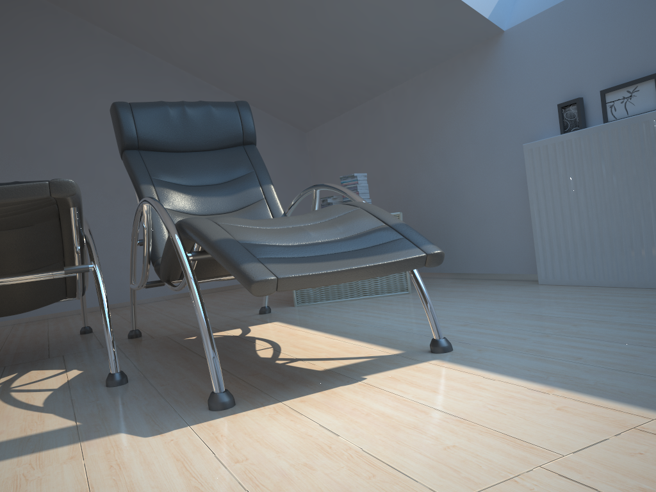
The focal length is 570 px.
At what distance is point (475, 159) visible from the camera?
3.74 m

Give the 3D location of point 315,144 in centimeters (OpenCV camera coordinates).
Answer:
(-13, -104, 580)

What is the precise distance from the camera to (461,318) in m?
2.46

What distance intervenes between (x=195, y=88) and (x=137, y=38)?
2.22 feet

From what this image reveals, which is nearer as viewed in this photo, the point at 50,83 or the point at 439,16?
the point at 439,16

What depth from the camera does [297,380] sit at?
1.75m

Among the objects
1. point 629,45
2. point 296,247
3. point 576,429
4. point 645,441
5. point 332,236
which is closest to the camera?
point 645,441

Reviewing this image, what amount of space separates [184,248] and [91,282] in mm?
3612

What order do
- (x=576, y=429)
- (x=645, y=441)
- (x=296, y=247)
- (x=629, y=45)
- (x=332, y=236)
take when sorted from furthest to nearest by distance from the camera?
1. (x=629, y=45)
2. (x=332, y=236)
3. (x=296, y=247)
4. (x=576, y=429)
5. (x=645, y=441)

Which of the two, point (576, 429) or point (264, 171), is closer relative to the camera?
point (576, 429)

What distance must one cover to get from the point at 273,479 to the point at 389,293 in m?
2.55

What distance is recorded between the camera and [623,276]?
108 inches

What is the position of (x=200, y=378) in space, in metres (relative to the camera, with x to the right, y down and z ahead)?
(-0.43, 0.45, 1.94)

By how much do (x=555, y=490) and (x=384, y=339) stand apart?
1.33 metres

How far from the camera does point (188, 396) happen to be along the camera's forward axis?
1.72 metres

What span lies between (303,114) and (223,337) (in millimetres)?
3282

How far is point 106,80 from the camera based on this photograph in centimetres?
511

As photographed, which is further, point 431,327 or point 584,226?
point 584,226

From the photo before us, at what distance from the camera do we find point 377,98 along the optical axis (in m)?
4.69

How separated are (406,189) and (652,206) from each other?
6.89ft

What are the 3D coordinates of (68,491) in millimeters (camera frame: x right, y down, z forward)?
(-511, 483, 1120)

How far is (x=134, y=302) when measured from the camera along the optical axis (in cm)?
298

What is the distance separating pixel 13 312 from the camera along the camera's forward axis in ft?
8.03
